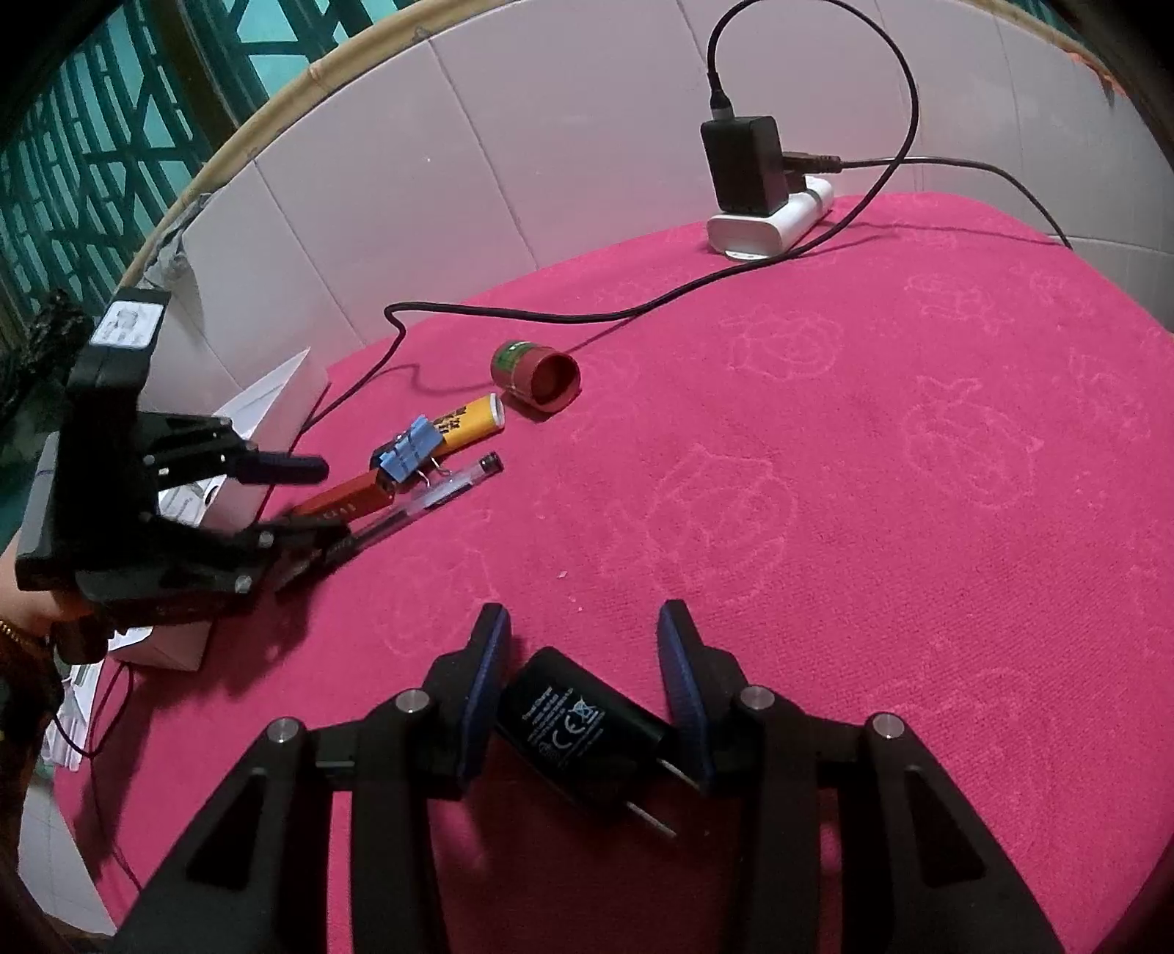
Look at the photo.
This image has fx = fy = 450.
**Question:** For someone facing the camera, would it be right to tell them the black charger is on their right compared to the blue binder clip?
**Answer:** No

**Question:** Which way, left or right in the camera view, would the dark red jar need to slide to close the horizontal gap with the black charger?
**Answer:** Right

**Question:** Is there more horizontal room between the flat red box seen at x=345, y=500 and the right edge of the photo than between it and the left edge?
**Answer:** Yes

